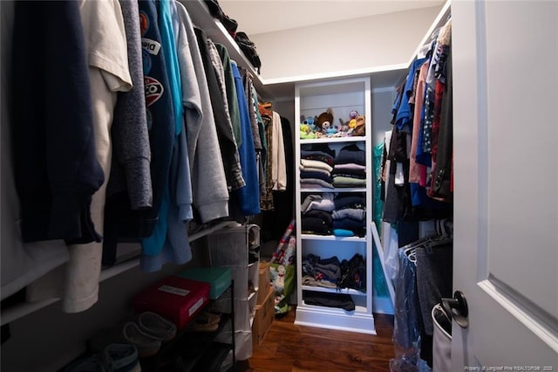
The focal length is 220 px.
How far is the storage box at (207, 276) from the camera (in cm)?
119.7
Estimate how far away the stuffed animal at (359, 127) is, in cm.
168.3
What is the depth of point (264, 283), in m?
1.626
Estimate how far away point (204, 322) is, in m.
1.127
